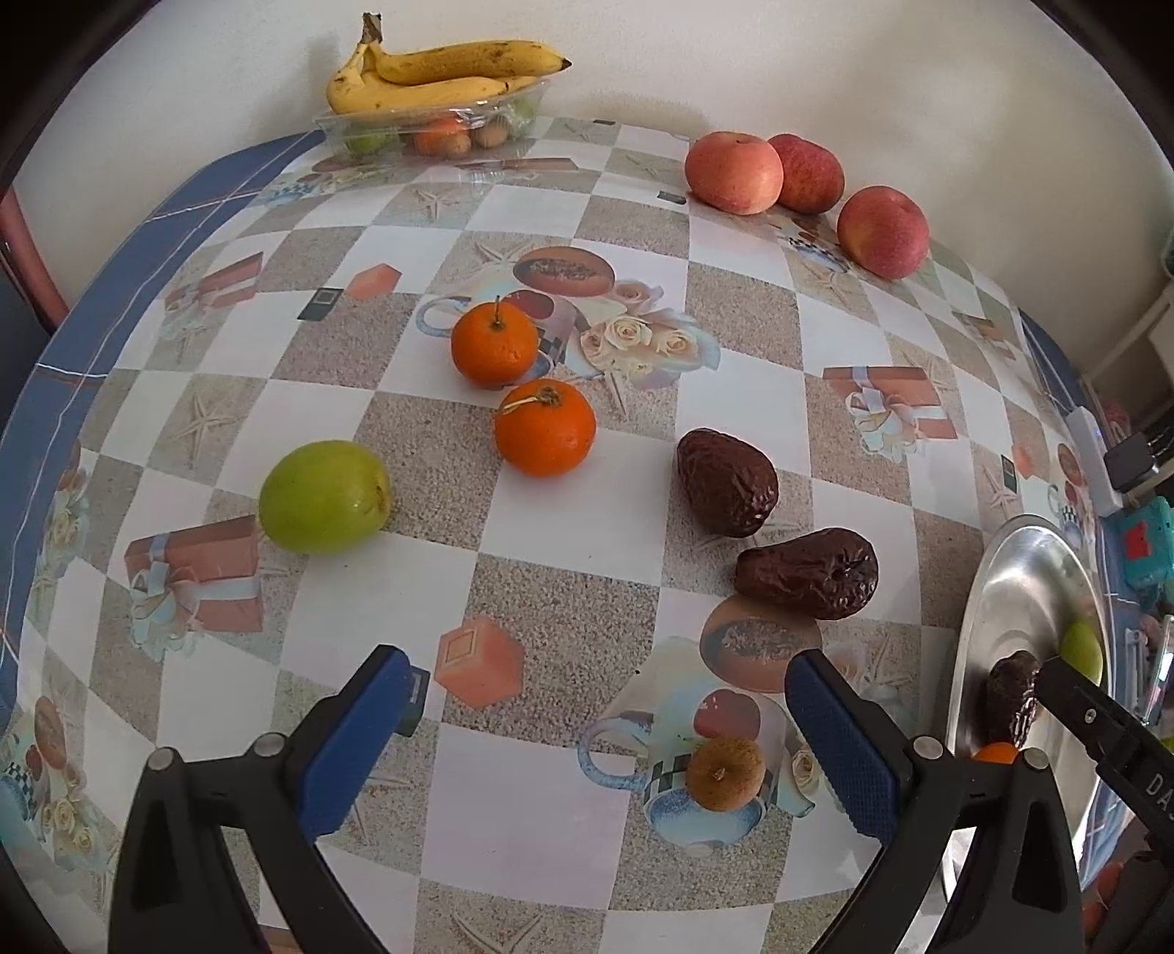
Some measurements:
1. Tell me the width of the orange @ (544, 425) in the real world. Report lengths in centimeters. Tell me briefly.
In reality, the orange @ (544, 425) is 3.4 cm wide.
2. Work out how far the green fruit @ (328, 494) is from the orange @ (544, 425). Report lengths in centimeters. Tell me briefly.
Taking depth into account, the green fruit @ (328, 494) and the orange @ (544, 425) are 7.5 cm apart.
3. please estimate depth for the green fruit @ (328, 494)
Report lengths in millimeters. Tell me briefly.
Looking through the camera, the green fruit @ (328, 494) is about 125 mm away.
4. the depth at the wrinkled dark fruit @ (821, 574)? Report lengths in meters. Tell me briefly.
The wrinkled dark fruit @ (821, 574) sits 0.142 m from the camera.
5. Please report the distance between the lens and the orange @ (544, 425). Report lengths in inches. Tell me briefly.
Seen from the camera, the orange @ (544, 425) lies at a depth of 5.8 in.
